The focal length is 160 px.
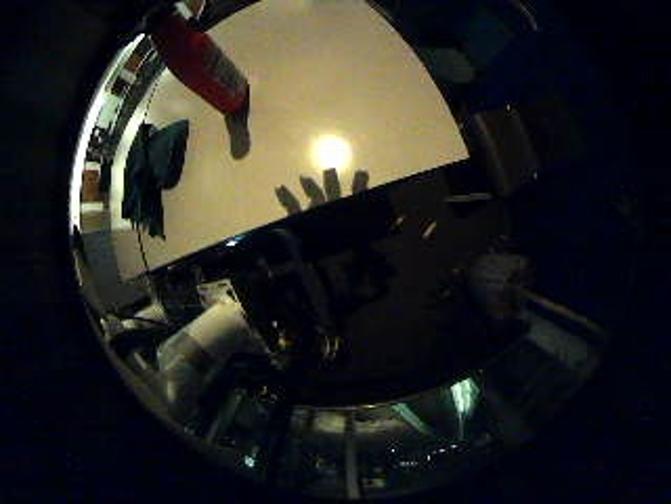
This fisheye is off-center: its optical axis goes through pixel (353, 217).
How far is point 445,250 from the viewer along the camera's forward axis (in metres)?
1.165

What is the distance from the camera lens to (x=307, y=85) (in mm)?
200

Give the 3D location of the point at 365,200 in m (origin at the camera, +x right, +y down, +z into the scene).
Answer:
(0.058, -0.088, 1.097)

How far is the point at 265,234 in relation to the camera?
64.0 centimetres

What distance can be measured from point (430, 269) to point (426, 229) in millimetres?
336

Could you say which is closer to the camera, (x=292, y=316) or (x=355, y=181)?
(x=355, y=181)

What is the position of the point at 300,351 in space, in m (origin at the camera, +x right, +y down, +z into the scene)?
(-0.296, 0.722, 0.612)

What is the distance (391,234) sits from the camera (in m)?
1.128

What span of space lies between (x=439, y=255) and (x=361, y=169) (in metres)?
1.224

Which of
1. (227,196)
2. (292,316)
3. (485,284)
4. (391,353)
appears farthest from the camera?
(391,353)

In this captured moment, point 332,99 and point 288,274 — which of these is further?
point 288,274

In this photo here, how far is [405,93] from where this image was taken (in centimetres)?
21.1

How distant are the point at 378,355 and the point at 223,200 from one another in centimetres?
168.6

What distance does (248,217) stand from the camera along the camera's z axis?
20.2 cm

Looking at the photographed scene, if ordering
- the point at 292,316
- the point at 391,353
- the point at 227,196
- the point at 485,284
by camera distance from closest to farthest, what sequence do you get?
the point at 227,196
the point at 292,316
the point at 485,284
the point at 391,353

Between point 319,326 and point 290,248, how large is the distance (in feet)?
1.415

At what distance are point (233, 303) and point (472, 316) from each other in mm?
1754

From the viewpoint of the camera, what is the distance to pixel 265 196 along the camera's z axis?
0.203m

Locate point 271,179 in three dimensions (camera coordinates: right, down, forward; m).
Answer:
(-0.123, -0.048, 0.203)

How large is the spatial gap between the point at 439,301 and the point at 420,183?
1027 mm

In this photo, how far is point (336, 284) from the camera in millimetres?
1091

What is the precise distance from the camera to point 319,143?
20.6 centimetres

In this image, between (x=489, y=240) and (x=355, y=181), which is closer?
(x=355, y=181)
